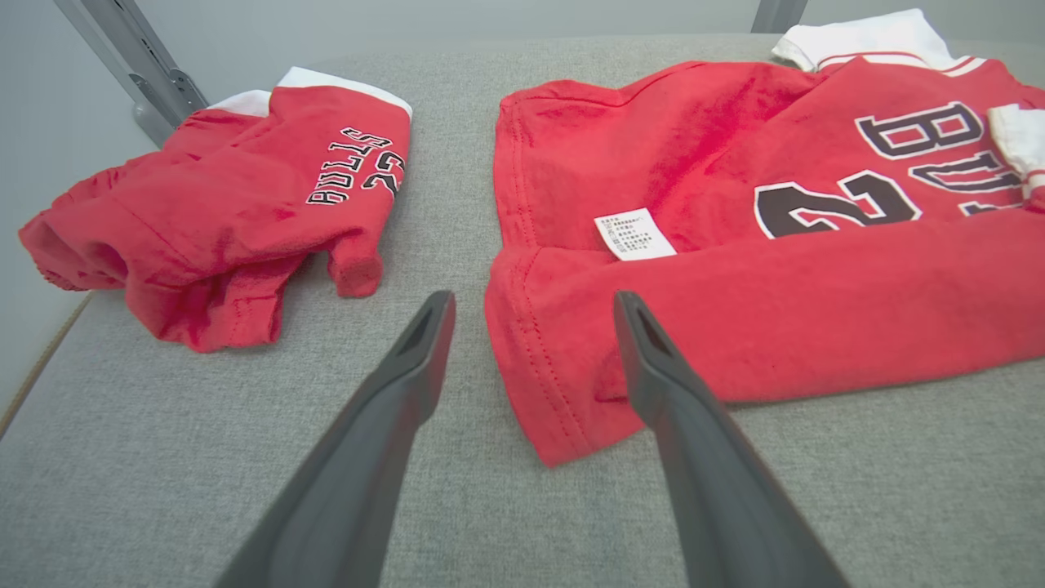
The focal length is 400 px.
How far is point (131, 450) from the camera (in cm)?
16.3
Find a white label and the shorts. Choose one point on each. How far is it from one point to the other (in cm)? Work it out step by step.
White label: pixel (635, 233), depth ≈ 17.7 cm
Shorts: pixel (220, 212), depth ≈ 16.7 cm
Difference across the image ≈ 17.9 cm
Depth difference = 17.7 - 16.7 = 1.0 cm
Total distance = √(difference across the image² + depth difference²) = √(17.9² + 1.0²) = 17.9 cm
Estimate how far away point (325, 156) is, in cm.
22.4
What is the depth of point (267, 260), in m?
0.186
